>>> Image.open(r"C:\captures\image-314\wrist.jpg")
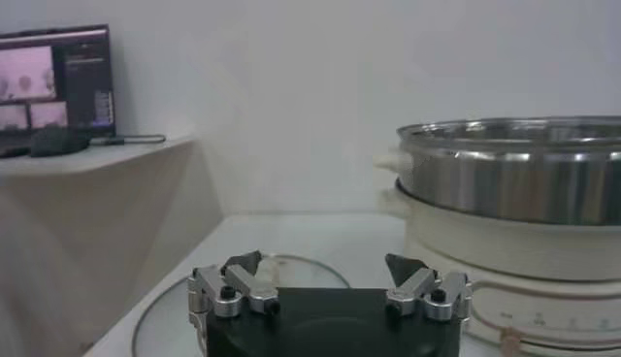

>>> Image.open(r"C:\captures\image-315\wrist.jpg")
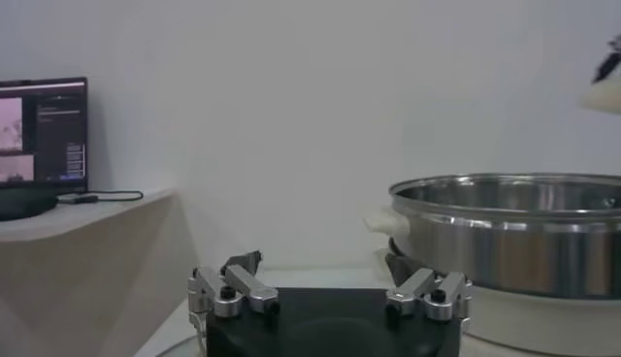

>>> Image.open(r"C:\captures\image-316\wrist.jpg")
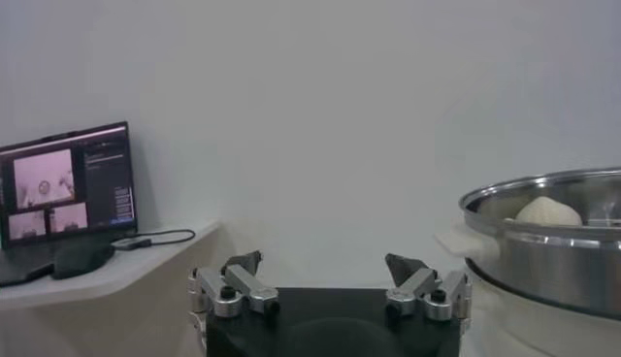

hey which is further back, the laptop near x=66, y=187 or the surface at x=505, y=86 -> Looks like the laptop near x=66, y=187.
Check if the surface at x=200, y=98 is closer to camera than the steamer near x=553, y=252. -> Nope
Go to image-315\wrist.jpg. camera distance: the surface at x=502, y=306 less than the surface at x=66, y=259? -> Yep
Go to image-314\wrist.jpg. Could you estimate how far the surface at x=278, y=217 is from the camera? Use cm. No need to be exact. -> Its depth is about 76 centimeters.
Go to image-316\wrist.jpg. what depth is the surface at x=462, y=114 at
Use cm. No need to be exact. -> It's roughly 64 centimeters from the lens.
